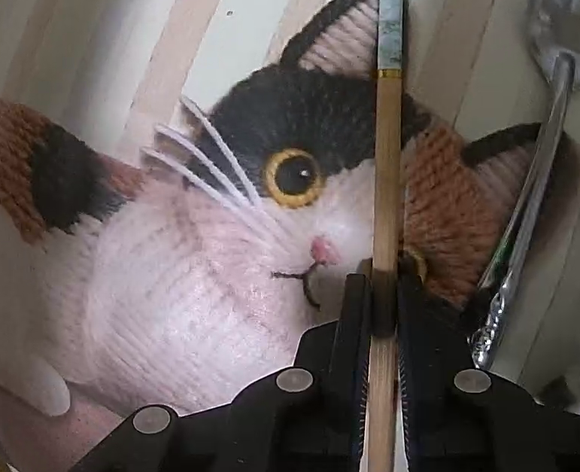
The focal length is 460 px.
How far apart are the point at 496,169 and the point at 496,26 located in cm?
4.4

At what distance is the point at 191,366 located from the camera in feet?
0.482

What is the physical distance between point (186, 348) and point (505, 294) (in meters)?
0.100

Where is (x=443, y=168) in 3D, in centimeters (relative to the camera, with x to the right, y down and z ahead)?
(4.3, -1.9, 12.5)

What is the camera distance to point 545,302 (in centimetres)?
12.3

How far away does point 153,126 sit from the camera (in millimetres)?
142

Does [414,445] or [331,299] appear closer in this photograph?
[414,445]

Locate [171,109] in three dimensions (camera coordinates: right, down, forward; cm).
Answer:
(-3.9, -3.9, 14.1)

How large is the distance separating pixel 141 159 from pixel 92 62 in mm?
41

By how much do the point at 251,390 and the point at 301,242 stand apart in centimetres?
6.4

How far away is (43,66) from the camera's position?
151mm

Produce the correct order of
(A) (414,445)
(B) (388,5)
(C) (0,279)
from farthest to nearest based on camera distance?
1. (C) (0,279)
2. (B) (388,5)
3. (A) (414,445)

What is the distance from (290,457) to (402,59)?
0.356 ft

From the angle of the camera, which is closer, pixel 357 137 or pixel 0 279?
pixel 357 137

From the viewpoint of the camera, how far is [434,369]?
7.8 centimetres

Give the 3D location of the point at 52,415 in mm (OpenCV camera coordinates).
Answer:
(-101, 76, 165)

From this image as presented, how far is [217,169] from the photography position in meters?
0.139

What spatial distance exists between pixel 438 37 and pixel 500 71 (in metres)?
0.021

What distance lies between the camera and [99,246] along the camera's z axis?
0.493ft

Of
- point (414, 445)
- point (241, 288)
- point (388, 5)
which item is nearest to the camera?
point (414, 445)

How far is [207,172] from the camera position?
14.0 cm

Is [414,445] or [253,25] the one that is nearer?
[414,445]

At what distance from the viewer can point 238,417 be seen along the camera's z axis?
0.070 metres
